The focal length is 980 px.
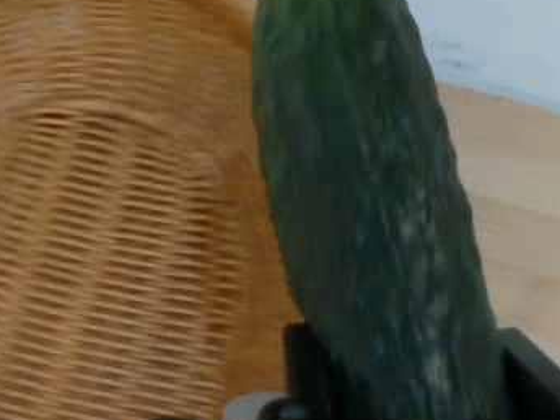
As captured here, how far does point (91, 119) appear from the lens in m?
0.425

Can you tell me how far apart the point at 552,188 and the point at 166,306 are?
0.166m

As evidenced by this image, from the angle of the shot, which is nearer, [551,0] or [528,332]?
[528,332]

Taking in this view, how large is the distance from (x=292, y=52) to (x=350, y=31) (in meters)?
0.010

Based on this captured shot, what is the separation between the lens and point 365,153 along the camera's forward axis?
158mm

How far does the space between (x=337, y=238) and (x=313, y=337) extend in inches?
0.72

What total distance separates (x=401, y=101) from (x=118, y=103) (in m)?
0.282

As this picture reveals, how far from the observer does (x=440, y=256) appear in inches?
6.19

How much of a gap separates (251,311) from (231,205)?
1.79 inches

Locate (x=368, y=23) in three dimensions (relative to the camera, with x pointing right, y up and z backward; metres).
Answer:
(0.015, 0.031, -0.164)

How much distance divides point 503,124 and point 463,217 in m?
0.272

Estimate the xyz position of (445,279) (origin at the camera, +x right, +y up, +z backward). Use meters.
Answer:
(0.026, -0.011, -0.157)

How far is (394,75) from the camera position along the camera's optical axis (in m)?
0.163

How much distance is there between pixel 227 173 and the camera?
407 millimetres

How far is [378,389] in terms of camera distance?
15.3 centimetres

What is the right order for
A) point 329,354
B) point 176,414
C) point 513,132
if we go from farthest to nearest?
point 513,132 → point 176,414 → point 329,354

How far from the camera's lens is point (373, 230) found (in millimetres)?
156

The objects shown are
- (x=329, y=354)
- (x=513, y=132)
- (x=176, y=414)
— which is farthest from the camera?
(x=513, y=132)

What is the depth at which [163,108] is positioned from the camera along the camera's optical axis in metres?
0.420

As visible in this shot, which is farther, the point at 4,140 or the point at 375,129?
the point at 4,140

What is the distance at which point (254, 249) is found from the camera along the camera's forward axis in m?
0.397

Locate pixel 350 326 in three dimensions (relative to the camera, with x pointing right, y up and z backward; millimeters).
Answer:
(11, -18, -156)

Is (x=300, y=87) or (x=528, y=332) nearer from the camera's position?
(x=300, y=87)
